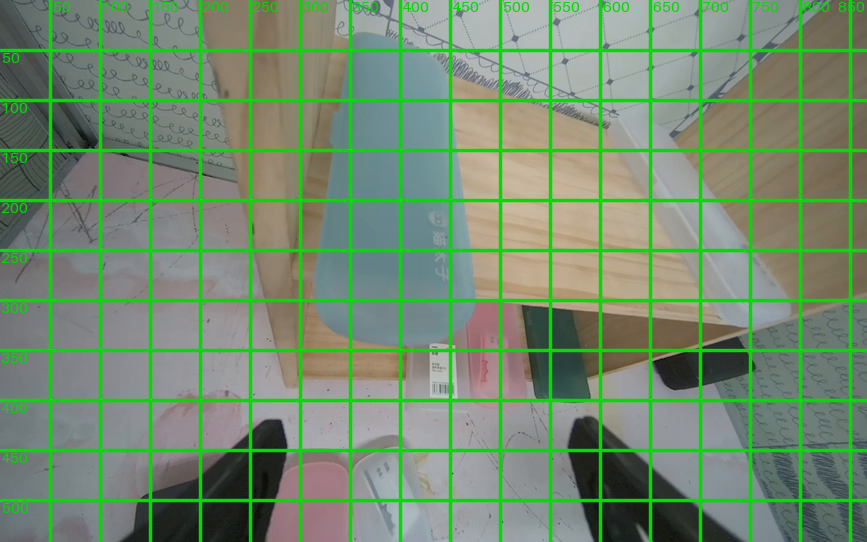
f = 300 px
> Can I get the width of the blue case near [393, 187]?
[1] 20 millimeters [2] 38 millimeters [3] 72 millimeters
3
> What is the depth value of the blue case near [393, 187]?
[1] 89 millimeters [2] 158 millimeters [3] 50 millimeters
2
